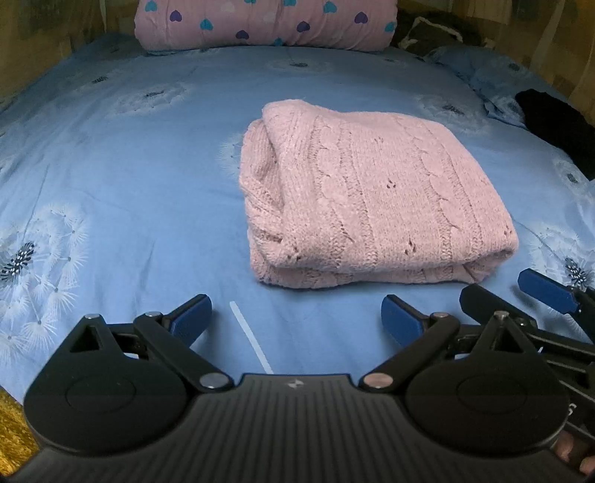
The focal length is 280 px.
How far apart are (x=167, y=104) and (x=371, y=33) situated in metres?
0.682

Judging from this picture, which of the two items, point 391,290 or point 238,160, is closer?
point 391,290

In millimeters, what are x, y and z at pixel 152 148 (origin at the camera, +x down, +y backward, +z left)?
(-107, -304, 181)

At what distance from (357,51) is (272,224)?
2.914 feet

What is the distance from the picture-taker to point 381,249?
15.8cm

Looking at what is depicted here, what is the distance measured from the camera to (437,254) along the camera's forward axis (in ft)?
0.522

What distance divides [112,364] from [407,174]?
0.655 ft

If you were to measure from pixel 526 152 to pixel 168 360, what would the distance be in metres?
0.593

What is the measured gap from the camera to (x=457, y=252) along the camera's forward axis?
0.516 ft

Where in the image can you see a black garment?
(558, 126)

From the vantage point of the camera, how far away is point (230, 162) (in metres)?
0.280

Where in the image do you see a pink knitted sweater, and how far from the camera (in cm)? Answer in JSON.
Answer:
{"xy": [368, 193], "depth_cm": 17.5}

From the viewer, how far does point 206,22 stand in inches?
24.86

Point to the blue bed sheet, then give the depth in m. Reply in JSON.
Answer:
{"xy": [123, 178], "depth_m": 0.261}

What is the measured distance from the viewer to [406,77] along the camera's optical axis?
604 mm

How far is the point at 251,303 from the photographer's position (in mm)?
174

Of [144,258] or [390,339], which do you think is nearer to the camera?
[390,339]

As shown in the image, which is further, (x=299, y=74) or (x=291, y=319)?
(x=299, y=74)

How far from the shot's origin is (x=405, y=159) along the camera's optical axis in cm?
19.4

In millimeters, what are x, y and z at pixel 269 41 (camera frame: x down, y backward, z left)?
(-606, -722, 86)
